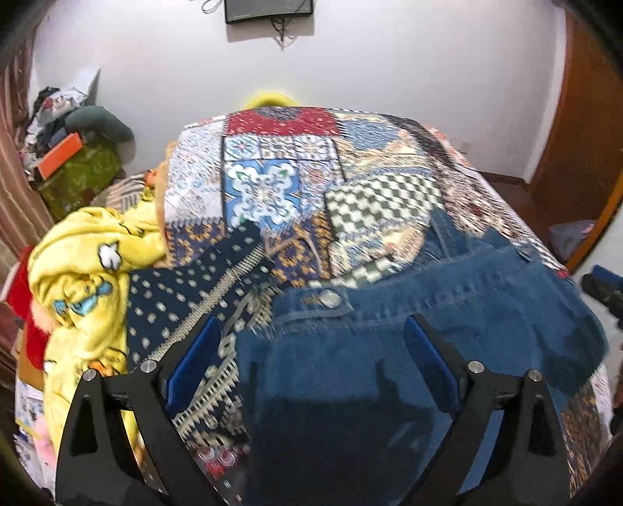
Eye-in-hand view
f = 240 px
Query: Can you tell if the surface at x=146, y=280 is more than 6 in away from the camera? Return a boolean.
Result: true
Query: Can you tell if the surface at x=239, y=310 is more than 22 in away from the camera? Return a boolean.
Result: false
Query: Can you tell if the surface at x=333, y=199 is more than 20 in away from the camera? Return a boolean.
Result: false
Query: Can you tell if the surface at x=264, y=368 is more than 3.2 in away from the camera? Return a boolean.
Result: true
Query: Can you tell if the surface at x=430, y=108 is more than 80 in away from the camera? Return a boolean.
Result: false
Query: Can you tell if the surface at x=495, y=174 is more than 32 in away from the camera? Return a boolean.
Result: true
